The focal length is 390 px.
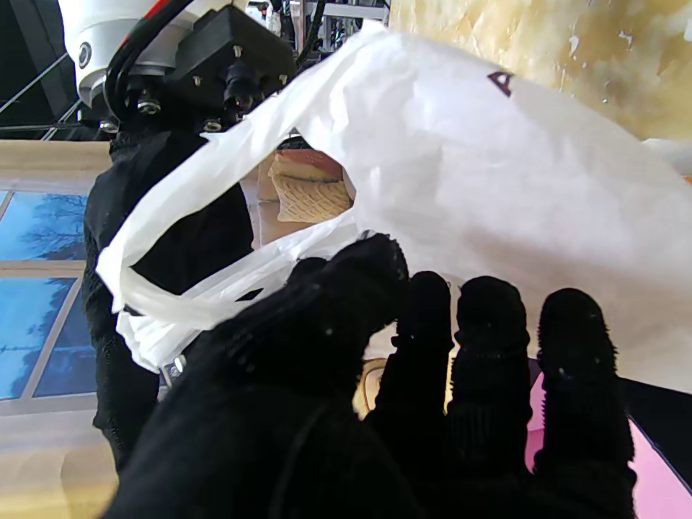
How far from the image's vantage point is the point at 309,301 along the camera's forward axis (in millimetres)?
77

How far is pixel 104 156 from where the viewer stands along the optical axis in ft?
3.435

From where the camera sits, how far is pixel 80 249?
0.770 m

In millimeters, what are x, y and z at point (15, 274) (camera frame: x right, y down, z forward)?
(-540, 25, 670)

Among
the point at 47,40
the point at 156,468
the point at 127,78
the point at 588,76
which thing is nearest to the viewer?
the point at 156,468

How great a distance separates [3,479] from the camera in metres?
0.424

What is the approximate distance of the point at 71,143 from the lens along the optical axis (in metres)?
1.067

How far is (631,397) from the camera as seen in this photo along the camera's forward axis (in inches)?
6.53

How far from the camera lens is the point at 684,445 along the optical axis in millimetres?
147

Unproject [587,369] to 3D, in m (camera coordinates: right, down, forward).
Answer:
(0.066, 0.030, 0.102)

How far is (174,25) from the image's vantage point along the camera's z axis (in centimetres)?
18.9

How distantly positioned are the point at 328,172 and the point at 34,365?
80.0 cm

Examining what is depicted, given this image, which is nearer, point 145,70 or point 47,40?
point 145,70

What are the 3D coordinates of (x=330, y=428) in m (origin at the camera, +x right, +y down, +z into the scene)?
(-0.002, 0.026, 0.060)

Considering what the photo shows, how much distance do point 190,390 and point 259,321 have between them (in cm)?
1.6

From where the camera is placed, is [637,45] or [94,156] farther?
[94,156]

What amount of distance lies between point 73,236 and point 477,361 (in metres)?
0.892

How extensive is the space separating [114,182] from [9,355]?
20.82 inches

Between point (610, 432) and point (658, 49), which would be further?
point (658, 49)

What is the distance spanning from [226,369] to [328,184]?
3.425ft

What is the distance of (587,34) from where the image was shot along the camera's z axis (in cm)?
27.4

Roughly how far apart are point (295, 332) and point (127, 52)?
0.173m

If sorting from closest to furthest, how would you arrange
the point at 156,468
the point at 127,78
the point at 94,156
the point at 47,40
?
the point at 156,468
the point at 127,78
the point at 94,156
the point at 47,40
